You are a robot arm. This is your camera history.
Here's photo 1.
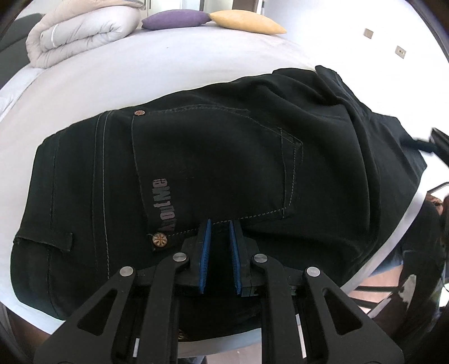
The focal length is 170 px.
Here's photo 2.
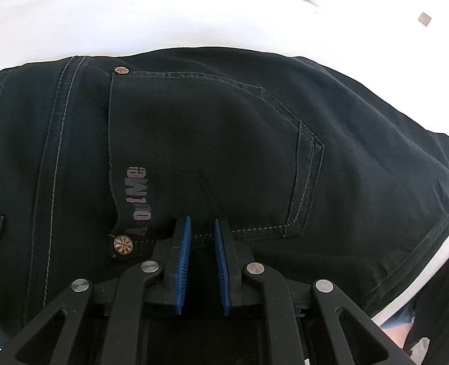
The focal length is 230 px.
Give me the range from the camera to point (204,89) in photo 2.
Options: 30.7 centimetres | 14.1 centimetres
14.1 centimetres
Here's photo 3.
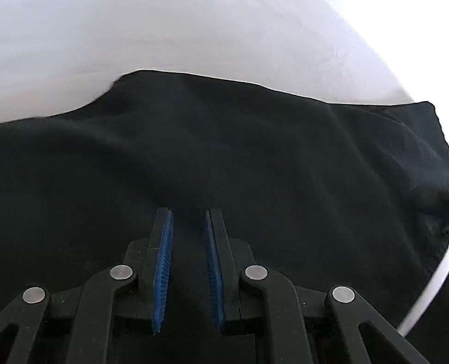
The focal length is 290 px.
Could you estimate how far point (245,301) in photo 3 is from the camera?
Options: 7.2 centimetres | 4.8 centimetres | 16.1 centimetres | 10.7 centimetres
7.2 centimetres
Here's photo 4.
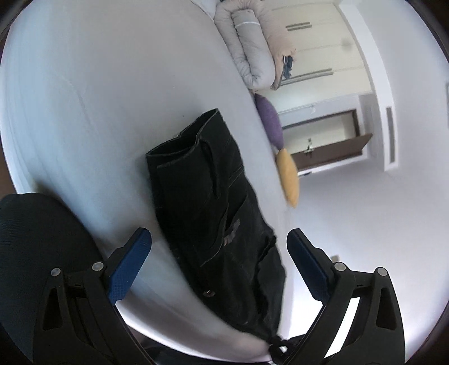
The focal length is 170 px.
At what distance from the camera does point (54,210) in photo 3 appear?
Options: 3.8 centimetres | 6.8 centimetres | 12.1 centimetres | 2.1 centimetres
12.1 centimetres
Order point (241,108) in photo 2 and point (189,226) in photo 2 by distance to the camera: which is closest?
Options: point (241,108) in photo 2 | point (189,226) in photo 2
point (189,226) in photo 2
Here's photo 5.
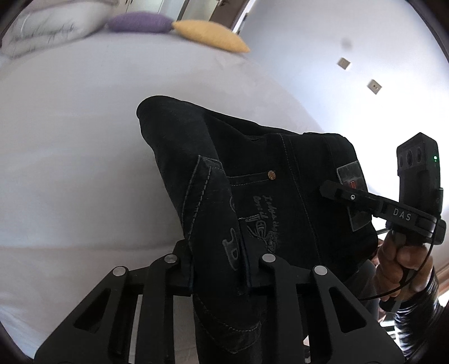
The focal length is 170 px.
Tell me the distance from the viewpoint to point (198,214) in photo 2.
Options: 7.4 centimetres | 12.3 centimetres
12.3 centimetres
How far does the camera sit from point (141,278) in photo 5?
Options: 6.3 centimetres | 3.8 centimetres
6.3 centimetres
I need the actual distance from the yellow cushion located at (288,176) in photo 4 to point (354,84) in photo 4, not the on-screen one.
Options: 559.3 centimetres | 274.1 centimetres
274.1 centimetres
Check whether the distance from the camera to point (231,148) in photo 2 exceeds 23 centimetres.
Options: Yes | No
No
